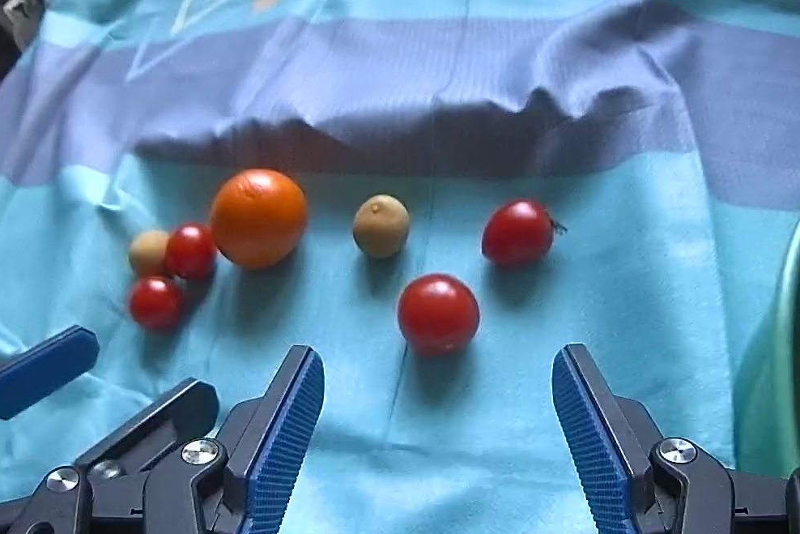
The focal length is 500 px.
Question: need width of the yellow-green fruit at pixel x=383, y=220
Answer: To fit around the yellow-green fruit at pixel x=383, y=220, the fingers should spread 1.0 inches.

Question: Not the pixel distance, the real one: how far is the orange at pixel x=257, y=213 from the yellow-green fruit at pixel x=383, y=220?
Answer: Straight-line distance, the orange at pixel x=257, y=213 to the yellow-green fruit at pixel x=383, y=220: 2.2 inches.

